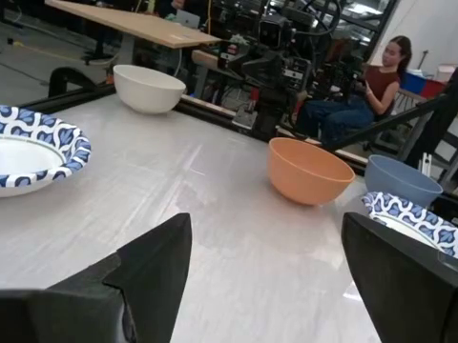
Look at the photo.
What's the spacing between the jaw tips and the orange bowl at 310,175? 37.5 centimeters
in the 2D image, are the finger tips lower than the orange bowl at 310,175 yes
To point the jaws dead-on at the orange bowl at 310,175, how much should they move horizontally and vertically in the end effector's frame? 9.8 centimeters to the right / 10.7 centimeters down
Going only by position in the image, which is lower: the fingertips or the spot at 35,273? the spot at 35,273
